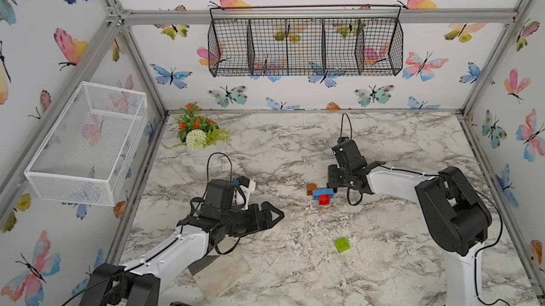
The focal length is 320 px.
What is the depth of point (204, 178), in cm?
104.8
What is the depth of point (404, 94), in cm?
120.9
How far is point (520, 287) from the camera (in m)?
0.83
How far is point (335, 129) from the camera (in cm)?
118.7
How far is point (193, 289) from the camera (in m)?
0.83
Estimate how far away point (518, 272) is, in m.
0.86
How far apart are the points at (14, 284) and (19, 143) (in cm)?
28.2
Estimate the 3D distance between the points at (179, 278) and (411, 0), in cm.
101.5
